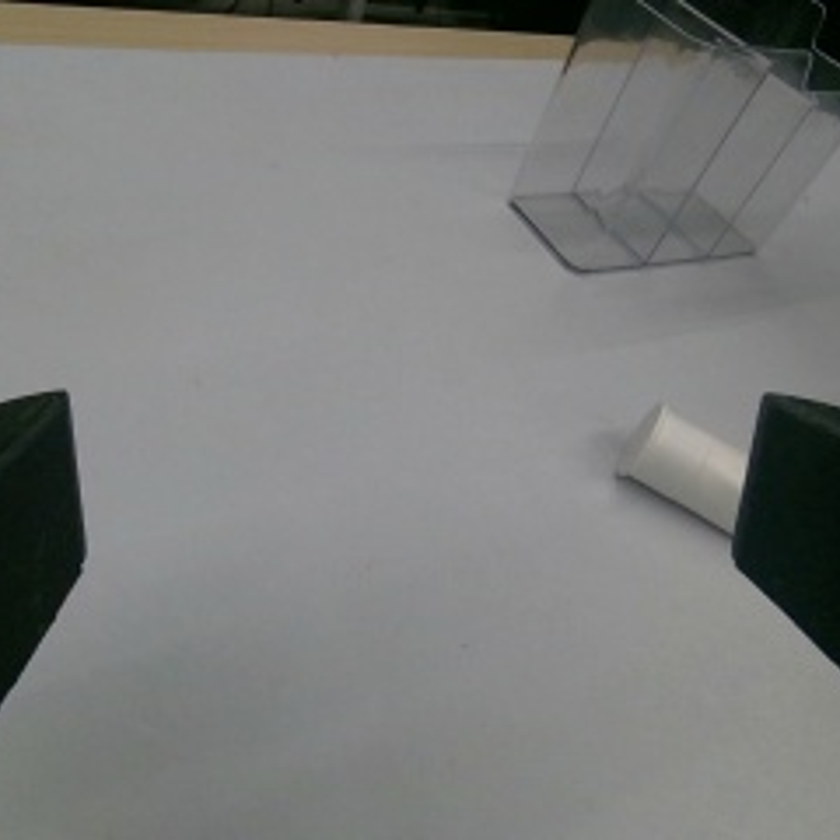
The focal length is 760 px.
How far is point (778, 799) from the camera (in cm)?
18.9
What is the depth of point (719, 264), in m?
0.37
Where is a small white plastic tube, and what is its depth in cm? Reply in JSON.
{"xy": [677, 460], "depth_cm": 23.9}
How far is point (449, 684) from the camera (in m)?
0.19
